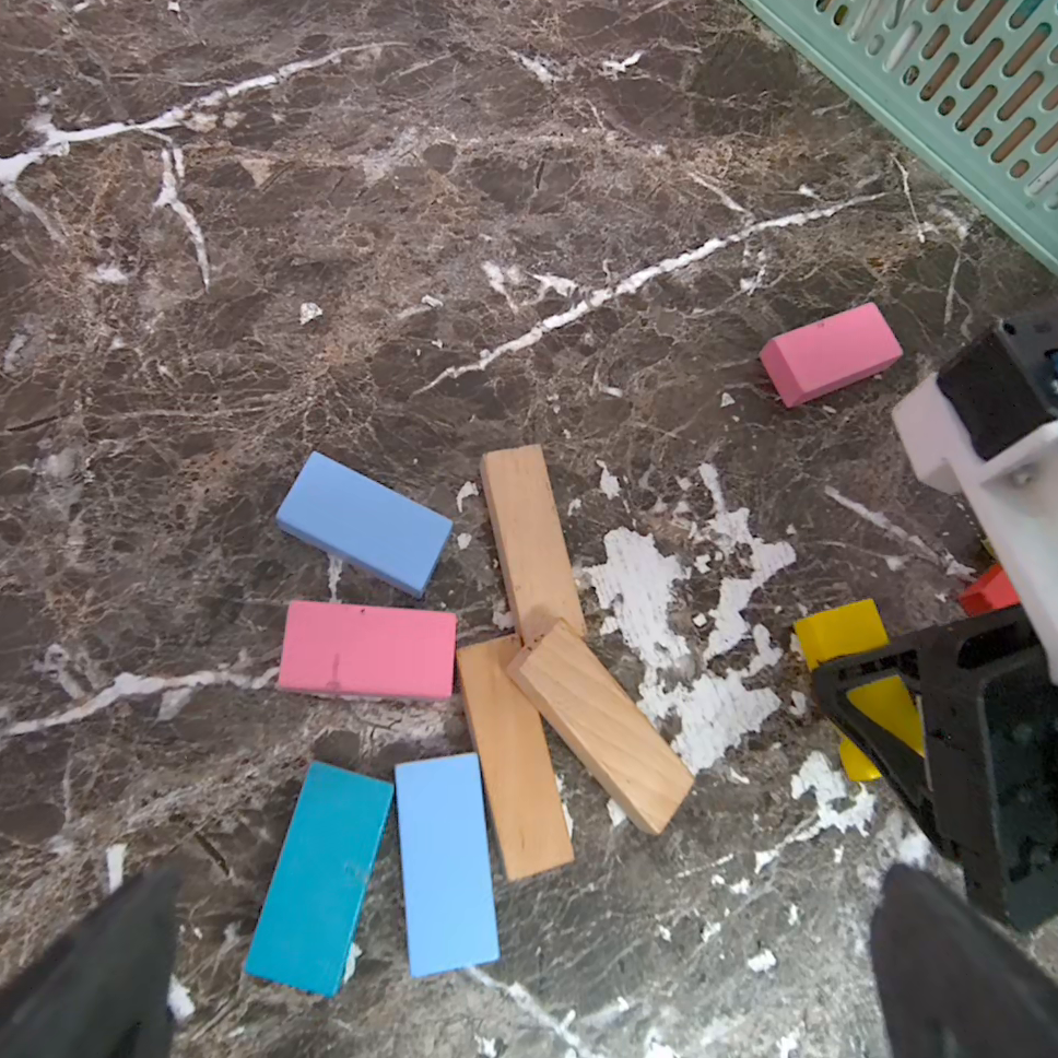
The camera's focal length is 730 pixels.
Q1. What's the span of the pink brick @ (351, 647) along its longest direction?
A: 114 mm
B: 60 mm
C: 31 mm
A1. B

Q2. What's the distance from my viewpoint to the pink brick @ (351, 647)?
A: 262 mm
B: 179 mm
C: 383 mm
A2. A

